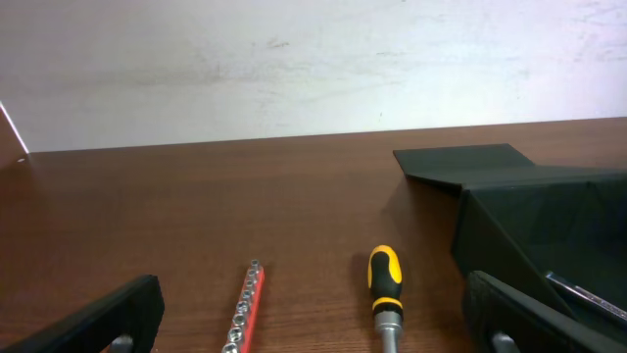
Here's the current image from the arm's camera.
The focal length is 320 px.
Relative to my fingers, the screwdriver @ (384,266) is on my right.
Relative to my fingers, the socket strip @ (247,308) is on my left.
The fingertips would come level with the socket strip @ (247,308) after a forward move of 12 cm.
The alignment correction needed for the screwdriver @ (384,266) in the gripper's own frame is 6 cm right and 13 cm down.
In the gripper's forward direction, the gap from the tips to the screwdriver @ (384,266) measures 15 cm.
